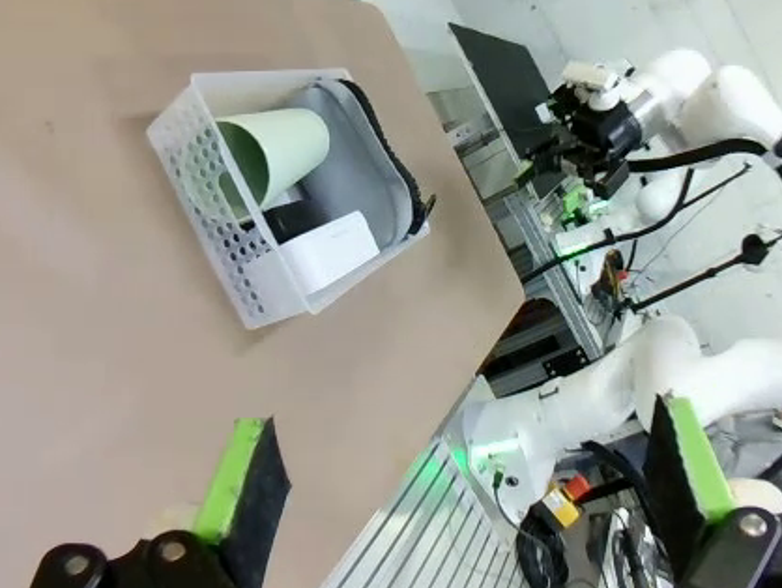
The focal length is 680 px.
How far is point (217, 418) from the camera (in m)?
0.481
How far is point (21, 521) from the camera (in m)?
0.311
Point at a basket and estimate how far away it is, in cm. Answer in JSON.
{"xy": [257, 278], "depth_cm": 53.0}
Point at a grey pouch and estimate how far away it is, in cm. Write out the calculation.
Position in the image: (362, 178)
Endpoints: (303, 91), (391, 243)
Apparent span = sqrt((391 - 303)^2 + (243 - 91)^2) = 176 px
Actual span ≈ 18.3 cm
Distance = focal length * actual span / apparent span = 680 * 18.3 / 176 = 70.7 cm
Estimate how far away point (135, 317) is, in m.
0.457
